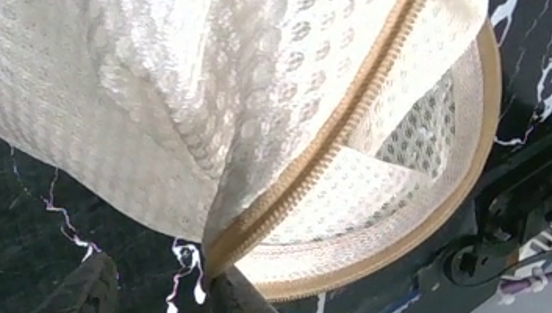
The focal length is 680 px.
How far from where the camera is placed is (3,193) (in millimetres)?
190

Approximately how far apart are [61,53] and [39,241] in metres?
0.092

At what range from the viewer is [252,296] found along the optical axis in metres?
0.115

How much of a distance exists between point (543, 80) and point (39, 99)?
31.8cm

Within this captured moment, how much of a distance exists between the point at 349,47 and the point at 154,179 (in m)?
0.050

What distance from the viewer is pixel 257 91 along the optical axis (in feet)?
0.407

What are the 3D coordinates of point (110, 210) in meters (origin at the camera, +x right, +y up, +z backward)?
(-0.056, -0.018, -0.222)

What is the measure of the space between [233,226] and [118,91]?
1.35 inches

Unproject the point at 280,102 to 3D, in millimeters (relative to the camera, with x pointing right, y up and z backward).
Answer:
(0, 10, -124)

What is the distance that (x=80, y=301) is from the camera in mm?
107

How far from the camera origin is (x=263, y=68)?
12.3 centimetres

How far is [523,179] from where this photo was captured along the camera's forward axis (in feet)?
1.392

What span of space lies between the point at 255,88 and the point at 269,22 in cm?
1.2

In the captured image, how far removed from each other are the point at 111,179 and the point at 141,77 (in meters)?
0.033

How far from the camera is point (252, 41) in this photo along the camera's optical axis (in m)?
0.122

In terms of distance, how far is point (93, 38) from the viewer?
4.95 inches

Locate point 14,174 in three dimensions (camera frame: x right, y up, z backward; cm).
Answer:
(-7.6, -0.5, -19.0)

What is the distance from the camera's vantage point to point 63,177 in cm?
20.2
